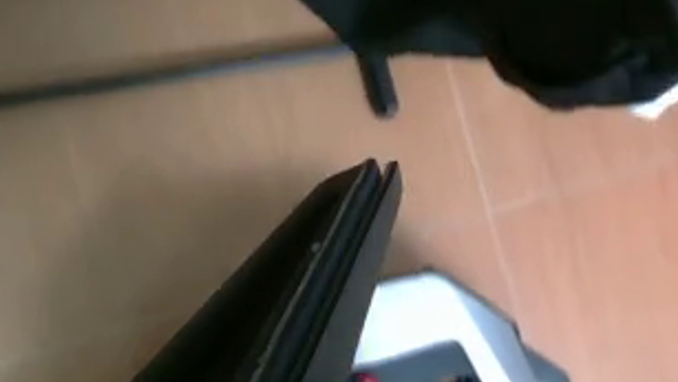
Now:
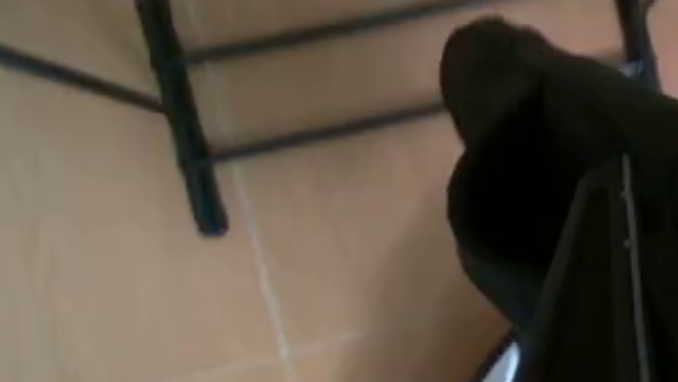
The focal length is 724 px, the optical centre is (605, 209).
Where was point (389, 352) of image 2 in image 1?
[62, 377]
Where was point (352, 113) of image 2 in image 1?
[2, 85]
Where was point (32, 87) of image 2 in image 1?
out of view
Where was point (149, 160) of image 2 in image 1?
out of view
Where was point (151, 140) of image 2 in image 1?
out of view
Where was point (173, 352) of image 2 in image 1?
out of view
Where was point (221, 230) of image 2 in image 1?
out of view
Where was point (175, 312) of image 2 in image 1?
out of view
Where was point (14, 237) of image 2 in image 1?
out of view
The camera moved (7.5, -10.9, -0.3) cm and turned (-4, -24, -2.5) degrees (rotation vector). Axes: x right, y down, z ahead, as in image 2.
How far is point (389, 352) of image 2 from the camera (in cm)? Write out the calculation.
Same point in image 1: (62, 377)
Lens distortion: too large to triangulate
Estimated depth ≈ 120.2 cm
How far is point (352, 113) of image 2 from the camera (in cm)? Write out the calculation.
Same point in image 1: (2, 85)
Lens distortion: too large to triangulate
Estimated depth ≈ 119.1 cm
